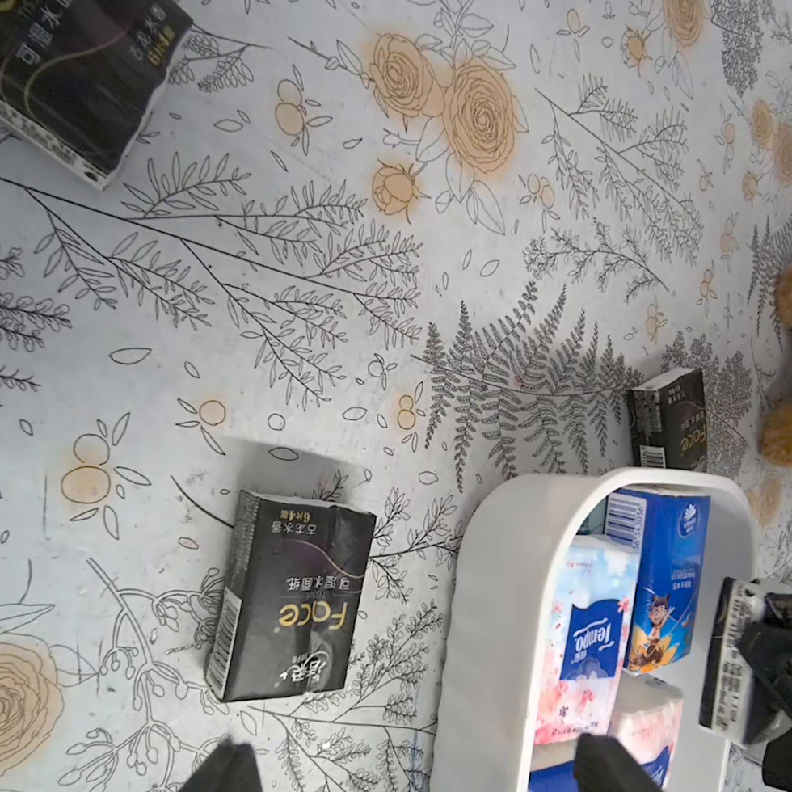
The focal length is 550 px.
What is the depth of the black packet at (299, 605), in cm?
19.3
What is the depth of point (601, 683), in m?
0.226
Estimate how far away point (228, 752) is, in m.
0.088
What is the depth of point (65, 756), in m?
0.170
